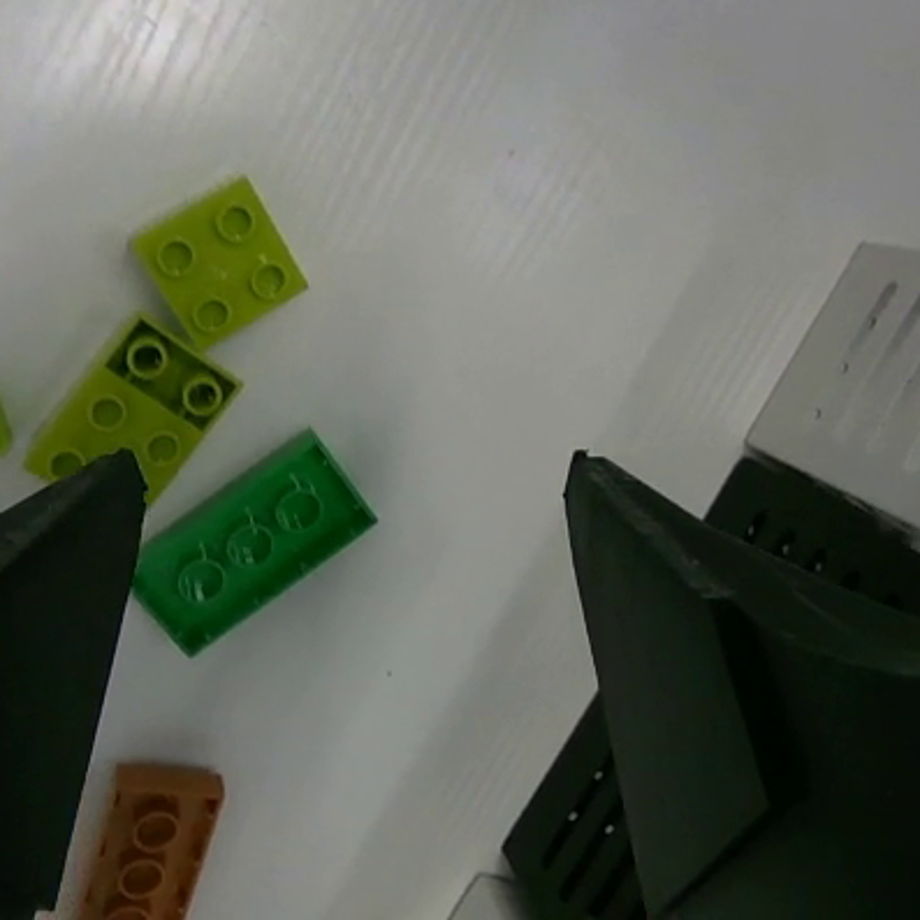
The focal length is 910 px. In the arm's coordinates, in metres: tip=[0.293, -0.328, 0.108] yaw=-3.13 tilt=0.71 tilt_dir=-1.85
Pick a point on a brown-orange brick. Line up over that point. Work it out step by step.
Brown-orange brick: at (140, 844)
Going straight down, the gripper lands at: (275, 364)
Offset right in the picture: about -0.044 m
Offset up in the picture: about -0.137 m
Picture right, in the arm's axes = (cos(yaw), sin(yaw)) = (cos(-3.13), sin(-3.13)) = (-1.000, -0.012)
Picture up, in the arm's axes = (-sin(yaw), cos(yaw)) = (0.012, -1.000)
Move = offset right * picture right + offset up * picture up = -0.044 * (-1.000, -0.012) + (-0.137) * (0.012, -1.000) = (0.042, 0.138) m
Target = tip + move = (0.293, -0.328) + (0.042, 0.138) = (0.335, -0.190) m
Distance to move = sqrt(0.042^2 + 0.138^2) = 0.144 m
Lined up before the move (within 0.02 m)? 0.144 >= 0.02, so no
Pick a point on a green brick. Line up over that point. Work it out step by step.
Green brick: at (253, 541)
Going straight down, the gripper lands at: (275, 364)
Offset right in the picture: about -0.008 m
Offset up in the picture: about -0.048 m
Picture right, in the arm's axes = (cos(yaw), sin(yaw)) = (cos(-3.13), sin(-3.13)) = (-1.000, -0.012)
Picture up, in the arm's axes = (-sin(yaw), cos(yaw)) = (0.012, -1.000)
Move = offset right * picture right + offset up * picture up = -0.008 * (-1.000, -0.012) + (-0.048) * (0.012, -1.000) = (0.007, 0.048) m
Target = tip + move = (0.293, -0.328) + (0.007, 0.048) = (0.300, -0.280) m
Distance to move = sqrt(0.007^2 + 0.048^2) = 0.049 m
Lined up before the move (within 0.02 m)? 0.049 >= 0.02, so no
